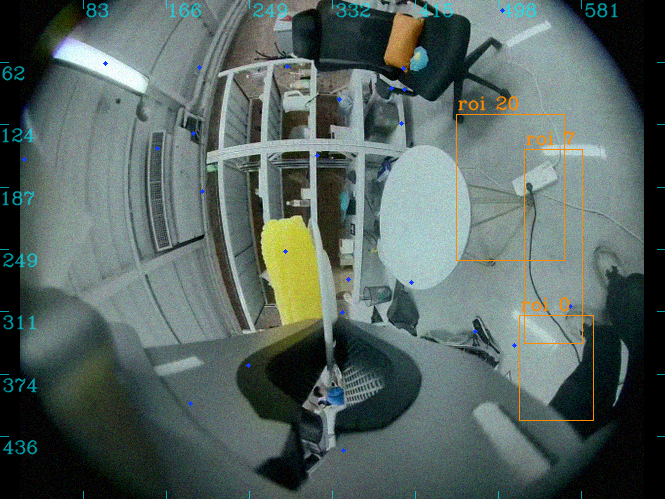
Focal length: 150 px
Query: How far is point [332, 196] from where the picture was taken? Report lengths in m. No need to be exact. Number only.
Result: 1.8
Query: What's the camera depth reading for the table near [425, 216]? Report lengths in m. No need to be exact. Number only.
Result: 0.4
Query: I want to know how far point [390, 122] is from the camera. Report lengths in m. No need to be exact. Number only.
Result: 1.1
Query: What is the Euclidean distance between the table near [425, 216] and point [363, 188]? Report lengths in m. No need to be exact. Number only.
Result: 0.9
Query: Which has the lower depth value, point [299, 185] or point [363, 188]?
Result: point [363, 188]
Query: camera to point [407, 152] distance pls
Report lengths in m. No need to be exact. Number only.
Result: 0.4
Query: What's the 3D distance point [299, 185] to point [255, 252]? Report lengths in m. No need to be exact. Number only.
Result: 1.1
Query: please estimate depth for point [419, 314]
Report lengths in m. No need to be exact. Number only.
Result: 1.3
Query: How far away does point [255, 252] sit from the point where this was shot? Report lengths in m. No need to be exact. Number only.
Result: 1.9
